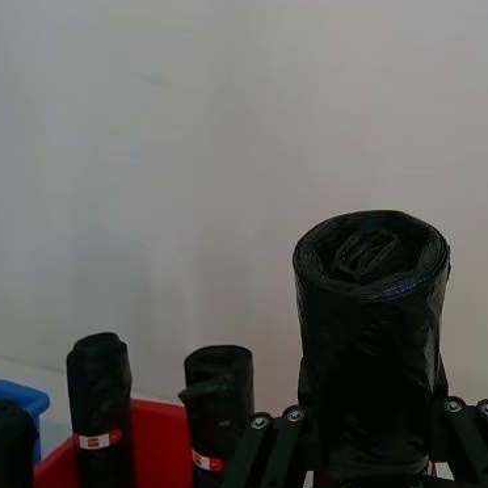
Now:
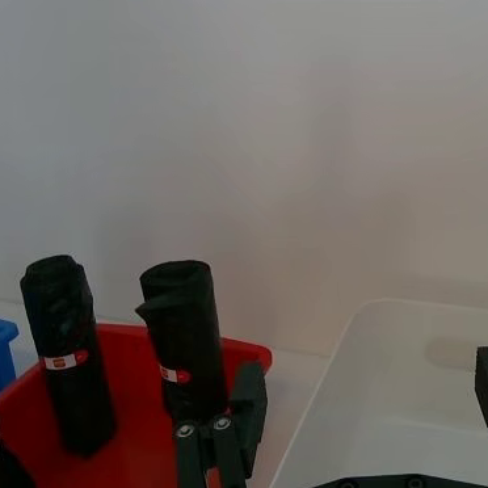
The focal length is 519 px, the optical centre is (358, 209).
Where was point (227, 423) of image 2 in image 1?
on the gripper
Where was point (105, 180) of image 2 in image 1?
[146, 254]
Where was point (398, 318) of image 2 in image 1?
hidden
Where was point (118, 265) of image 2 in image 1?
[149, 337]
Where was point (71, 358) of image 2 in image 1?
[105, 438]
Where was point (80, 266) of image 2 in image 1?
[124, 345]
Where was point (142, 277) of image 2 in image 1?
[186, 361]
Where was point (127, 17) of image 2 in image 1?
[185, 106]
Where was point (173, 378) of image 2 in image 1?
[206, 465]
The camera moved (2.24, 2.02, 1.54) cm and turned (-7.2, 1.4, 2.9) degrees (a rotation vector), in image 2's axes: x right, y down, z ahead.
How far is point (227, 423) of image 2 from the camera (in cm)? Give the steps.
Match in image 1: it moves with the camera, so can't triangulate
Estimated depth ≈ 14.2 cm
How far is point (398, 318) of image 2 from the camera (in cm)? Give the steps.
Match in image 1: hidden, so can't triangulate
Estimated depth ≈ 41.4 cm
